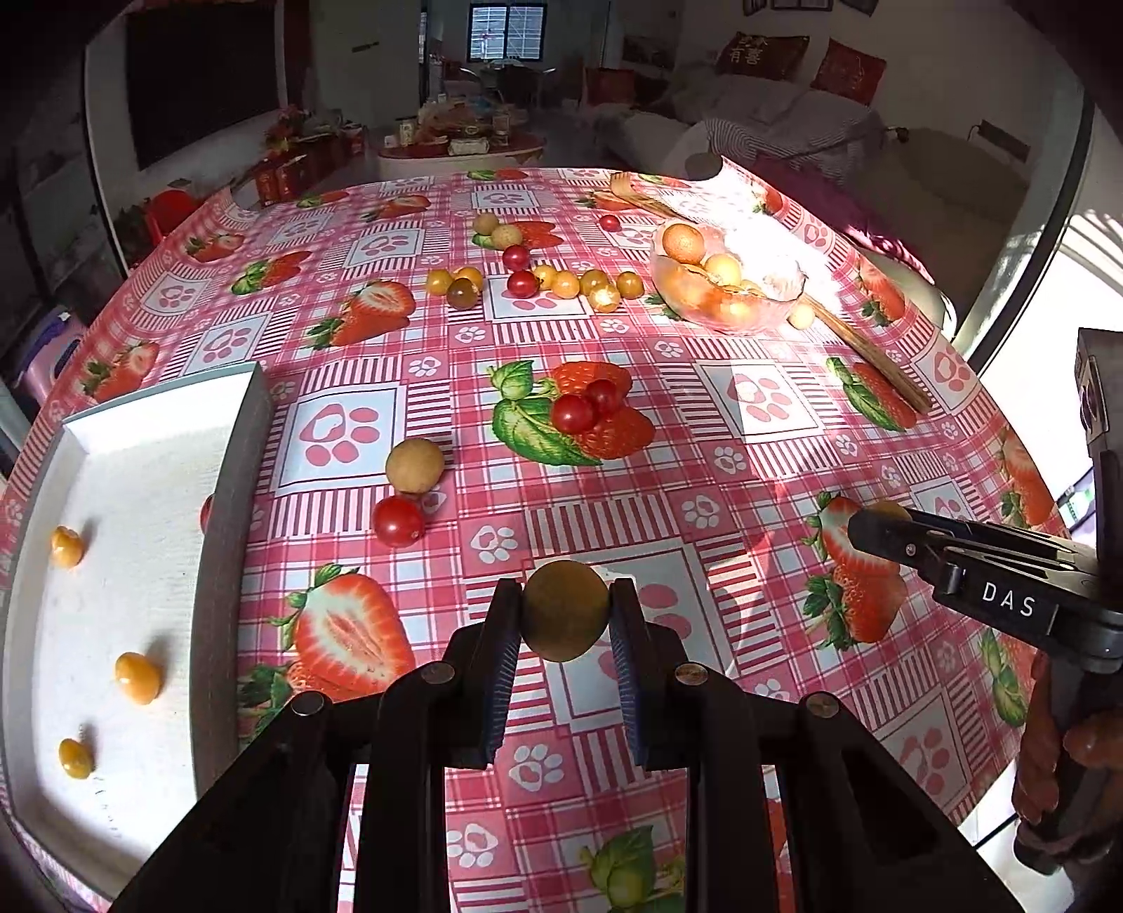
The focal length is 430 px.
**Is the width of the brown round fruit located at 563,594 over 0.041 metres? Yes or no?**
No

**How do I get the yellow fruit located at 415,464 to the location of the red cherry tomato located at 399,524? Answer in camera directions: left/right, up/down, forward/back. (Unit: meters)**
Left: 0.002 metres, down: 0.025 metres, back: 0.013 metres

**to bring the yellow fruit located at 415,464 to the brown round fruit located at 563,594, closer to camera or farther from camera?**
Closer

